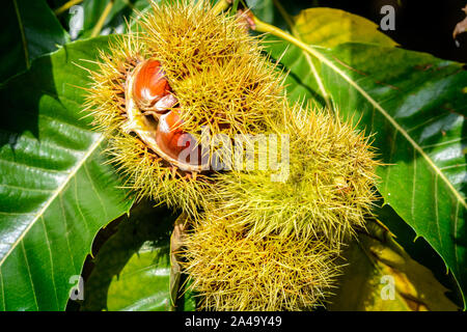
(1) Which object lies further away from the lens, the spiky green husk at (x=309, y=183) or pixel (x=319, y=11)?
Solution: pixel (x=319, y=11)
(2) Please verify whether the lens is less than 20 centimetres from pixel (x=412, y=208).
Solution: No
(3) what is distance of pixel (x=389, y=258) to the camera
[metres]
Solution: 0.266
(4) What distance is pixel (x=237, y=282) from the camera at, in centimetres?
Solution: 21.4
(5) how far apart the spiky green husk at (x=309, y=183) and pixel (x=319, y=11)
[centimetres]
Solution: 10.8
